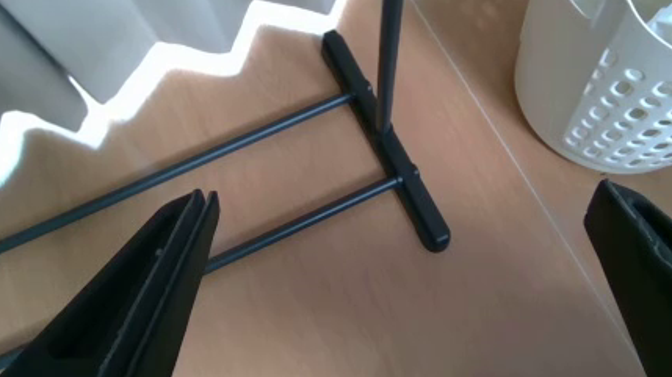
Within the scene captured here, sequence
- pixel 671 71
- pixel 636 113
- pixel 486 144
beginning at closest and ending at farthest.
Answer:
pixel 671 71, pixel 636 113, pixel 486 144

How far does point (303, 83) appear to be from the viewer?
881mm

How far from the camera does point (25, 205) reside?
825 mm

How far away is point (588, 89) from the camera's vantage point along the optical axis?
2.033 feet

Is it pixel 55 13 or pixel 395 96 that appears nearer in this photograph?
pixel 55 13

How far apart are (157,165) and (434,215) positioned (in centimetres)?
44.4

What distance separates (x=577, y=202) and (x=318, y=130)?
422mm

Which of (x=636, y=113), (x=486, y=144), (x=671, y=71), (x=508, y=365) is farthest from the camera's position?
(x=486, y=144)

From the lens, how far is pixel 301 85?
880 millimetres

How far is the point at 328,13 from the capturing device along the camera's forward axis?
0.892m

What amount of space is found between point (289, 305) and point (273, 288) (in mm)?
35

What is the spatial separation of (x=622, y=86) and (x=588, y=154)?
0.181 m

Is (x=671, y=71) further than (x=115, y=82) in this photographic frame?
No

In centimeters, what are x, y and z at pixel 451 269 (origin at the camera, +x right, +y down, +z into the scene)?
(17.3, 12.1, 75.2)

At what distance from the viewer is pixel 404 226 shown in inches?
30.71

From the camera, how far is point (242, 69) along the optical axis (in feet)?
2.940

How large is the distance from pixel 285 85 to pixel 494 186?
38.1cm

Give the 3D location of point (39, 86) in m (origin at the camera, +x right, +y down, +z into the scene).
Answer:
(-0.405, -0.139, 0.738)

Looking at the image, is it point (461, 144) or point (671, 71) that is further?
point (461, 144)

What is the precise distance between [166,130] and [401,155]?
15.11 inches

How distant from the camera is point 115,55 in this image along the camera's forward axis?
0.809 meters

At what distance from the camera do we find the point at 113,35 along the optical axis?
783 mm

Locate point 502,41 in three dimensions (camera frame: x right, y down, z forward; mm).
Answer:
(287, -253, 890)
